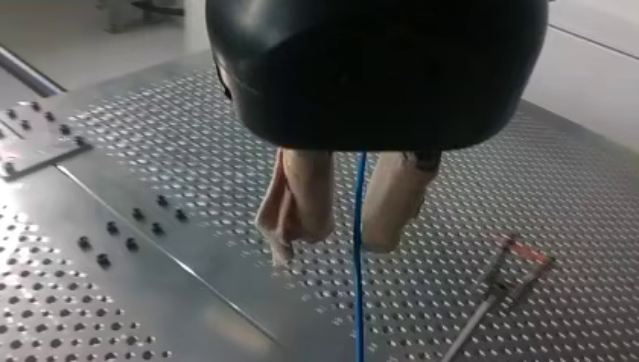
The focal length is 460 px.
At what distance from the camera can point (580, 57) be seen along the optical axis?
1191 mm

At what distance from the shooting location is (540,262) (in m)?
0.313

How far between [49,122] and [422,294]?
492mm

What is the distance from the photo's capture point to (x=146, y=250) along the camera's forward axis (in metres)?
0.457

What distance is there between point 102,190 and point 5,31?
2.030m

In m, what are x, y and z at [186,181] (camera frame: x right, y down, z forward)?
(-0.156, 0.001, 0.544)

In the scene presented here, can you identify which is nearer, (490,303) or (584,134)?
(490,303)

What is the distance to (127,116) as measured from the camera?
0.623m

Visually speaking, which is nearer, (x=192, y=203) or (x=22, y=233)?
(x=22, y=233)

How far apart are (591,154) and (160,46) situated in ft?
6.373

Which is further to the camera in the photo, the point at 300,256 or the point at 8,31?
the point at 8,31

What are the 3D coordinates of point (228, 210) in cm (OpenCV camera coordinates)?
(-10.2, 3.3, 51.9)

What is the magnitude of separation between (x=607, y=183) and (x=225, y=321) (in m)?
0.624

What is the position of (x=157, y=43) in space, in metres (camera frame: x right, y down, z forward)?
(-0.759, -0.645, 2.207)

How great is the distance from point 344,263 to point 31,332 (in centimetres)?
28.8

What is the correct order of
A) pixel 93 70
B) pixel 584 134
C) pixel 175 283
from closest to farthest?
pixel 175 283, pixel 584 134, pixel 93 70

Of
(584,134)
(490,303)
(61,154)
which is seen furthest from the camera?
(584,134)

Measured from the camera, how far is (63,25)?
2182 millimetres

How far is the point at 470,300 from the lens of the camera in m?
0.481

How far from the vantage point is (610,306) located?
0.509 m

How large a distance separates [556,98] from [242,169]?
101.8cm

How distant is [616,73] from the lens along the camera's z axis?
1151 millimetres

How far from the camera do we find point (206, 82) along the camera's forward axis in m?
0.731
